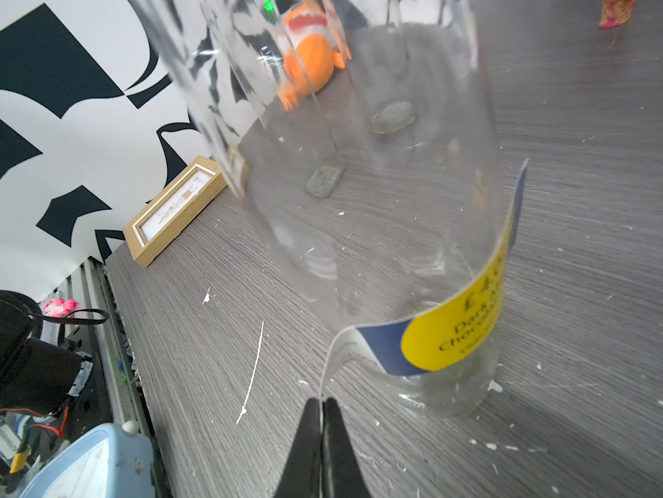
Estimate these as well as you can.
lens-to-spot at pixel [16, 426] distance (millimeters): 273
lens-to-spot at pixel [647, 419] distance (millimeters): 128
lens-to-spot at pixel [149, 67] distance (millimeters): 506
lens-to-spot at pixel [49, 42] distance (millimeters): 419
